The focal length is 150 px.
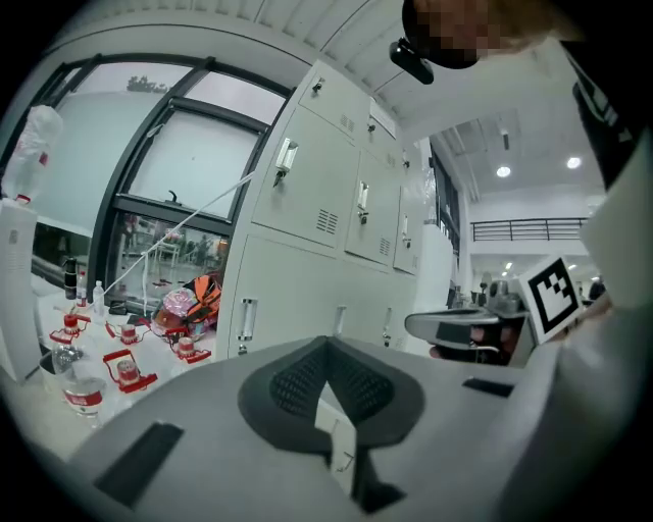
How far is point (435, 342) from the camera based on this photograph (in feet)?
0.433

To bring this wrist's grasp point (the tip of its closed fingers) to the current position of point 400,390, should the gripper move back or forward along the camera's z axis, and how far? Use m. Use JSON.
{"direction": "back", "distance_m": 0.067}

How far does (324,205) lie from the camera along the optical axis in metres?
0.454

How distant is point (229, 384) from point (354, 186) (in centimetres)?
58.7

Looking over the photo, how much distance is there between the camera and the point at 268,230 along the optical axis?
0.367 metres

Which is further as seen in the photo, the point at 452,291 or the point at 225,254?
the point at 452,291

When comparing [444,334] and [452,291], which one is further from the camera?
[452,291]

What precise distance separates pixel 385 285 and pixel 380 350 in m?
0.595

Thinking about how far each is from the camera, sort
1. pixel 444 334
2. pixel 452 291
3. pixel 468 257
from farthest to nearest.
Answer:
pixel 468 257 > pixel 452 291 > pixel 444 334

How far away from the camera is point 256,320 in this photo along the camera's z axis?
0.353 metres

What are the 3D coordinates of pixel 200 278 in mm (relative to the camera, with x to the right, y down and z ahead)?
(-671, 106, 700)

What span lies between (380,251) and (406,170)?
0.549 meters

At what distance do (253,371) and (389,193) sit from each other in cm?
75.3

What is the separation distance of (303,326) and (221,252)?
829 mm

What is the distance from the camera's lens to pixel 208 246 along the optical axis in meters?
0.869

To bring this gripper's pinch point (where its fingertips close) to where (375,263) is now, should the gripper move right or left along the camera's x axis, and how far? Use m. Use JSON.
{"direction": "right", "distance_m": 0.193}

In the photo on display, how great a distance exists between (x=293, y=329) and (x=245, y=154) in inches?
48.18

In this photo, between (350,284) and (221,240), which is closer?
(350,284)

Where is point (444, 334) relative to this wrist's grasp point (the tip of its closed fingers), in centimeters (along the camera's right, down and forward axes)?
(11.4, 2.4, 1.5)

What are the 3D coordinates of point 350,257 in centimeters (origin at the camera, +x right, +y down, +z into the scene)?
(8.6, -0.6, 51.4)

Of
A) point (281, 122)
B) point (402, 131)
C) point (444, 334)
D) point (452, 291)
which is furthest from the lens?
point (452, 291)

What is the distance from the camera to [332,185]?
466mm

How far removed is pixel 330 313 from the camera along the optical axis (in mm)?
475

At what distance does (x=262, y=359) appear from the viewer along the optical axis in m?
0.069

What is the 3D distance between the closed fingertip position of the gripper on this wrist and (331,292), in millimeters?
368

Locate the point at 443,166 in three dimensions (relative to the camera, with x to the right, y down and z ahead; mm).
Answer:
(3743, -2937, 3733)

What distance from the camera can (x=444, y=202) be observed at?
11.860ft
